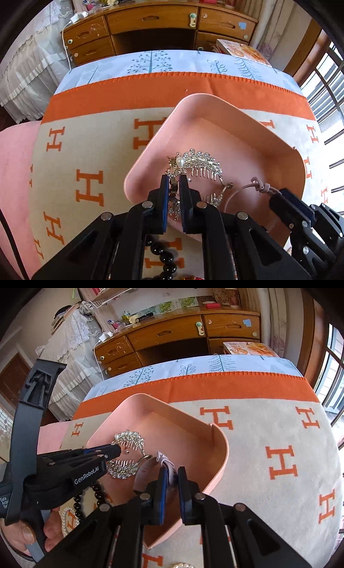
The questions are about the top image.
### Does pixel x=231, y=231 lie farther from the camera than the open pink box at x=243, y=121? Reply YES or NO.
NO

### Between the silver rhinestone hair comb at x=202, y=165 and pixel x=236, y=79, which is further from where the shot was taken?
Pixel x=236, y=79

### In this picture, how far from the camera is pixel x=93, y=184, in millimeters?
140 mm

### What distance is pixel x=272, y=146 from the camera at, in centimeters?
13.2 cm

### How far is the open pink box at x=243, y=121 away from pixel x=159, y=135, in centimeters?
9.4 cm

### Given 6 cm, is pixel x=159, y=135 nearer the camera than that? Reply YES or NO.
NO

